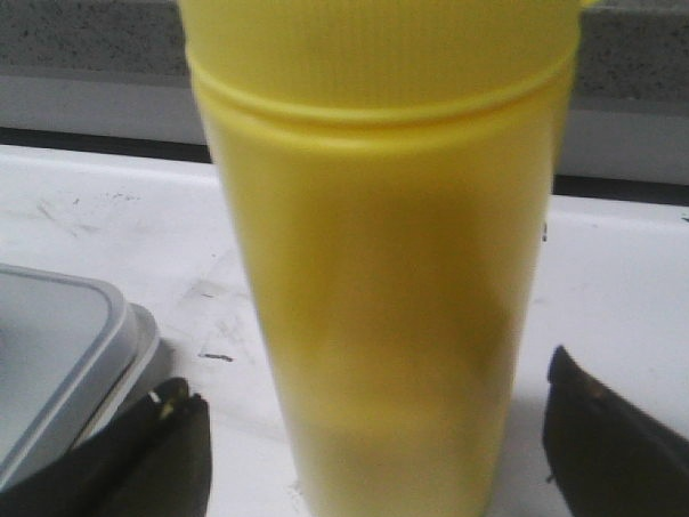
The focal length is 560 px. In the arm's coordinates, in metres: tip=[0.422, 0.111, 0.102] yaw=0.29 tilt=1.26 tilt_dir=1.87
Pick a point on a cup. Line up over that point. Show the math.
Cup: pixel (383, 131)
Spot straight below the gripper: (376, 414)
Error right in the image ≈ 0.004 m
Error up in the image ≈ 0.000 m
Image right, in the arm's axes = (cos(yaw), sin(yaw)) = (cos(0.29), sin(0.29)) = (0.958, 0.286)
Image up, in the arm's axes = (-sin(yaw), cos(yaw)) = (-0.286, 0.958)
Move = error right * image right + error up * image up = 0.004 * (0.958, 0.286) + 0.000 * (-0.286, 0.958) = (0.004, 0.001) m
Target = tip + move = (0.422, 0.111) + (0.004, 0.001) = (0.426, 0.112) m
Distance to move = sqrt(0.004^2 + 0.001^2) = 0.004 m
Lined up to begin with (within 0.02 m)? 0.004 < 0.02, so yes
